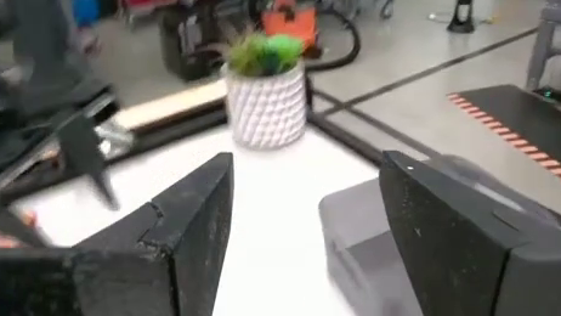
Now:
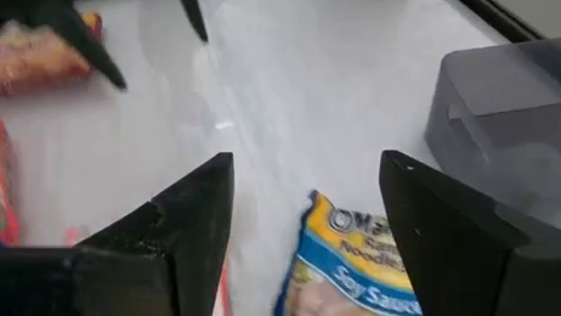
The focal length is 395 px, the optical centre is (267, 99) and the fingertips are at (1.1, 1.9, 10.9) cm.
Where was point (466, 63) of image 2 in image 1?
[339, 203]
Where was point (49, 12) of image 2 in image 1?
out of view
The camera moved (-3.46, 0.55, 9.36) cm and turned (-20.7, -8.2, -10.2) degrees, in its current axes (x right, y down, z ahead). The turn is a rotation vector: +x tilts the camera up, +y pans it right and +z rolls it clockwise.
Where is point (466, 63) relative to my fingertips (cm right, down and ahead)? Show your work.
Match in image 1: (339, 203)
Lens distortion: small
Without the rotation = (339, 203) rotated by (20.7, 8.2, 10.2) degrees = (389, 76)
Disparity in x = 389 - 466 = -77 px
Pixels from centre = 389 - 267 = 122 px
Depth = (focal length × move right - pixels from centre × move ahead) / disparity = (395 × (-3.46) - 122 × 9.36) / (-77) = (-1366.7 - 1141.92) / (-77) = -2508.62 / (-77) = 32.6 cm
Right of the camera ≈ 16.6 cm
Down from the camera ≈ -3.0 cm
Offset = (right, down, depth) - fingertips = (16.6, -3.0, 32.6) - (1.1, 1.9, 10.9) = (15.5, -4.9, 21.7) cm
Between the fingers? no
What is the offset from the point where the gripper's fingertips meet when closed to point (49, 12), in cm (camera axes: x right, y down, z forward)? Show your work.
Match in image 1: out of view, so can't triangulate
Depth ≈ 19.9 cm
Right of the camera = (x - centre x) × depth / focal length = (49 - 267) × 19.9 / 395 = -11.0 cm
Down from the camera = (y - centre y) × depth / focal length = (12 - 99) × 19.9 / 395 = -4.4 cm
Offset = (right, down, depth) - fingertips = (-11.0, -4.4, 19.9) - (1.1, 1.9, 10.9) = (-12.1, -6.3, 9.0) cm
Between the fingers? no
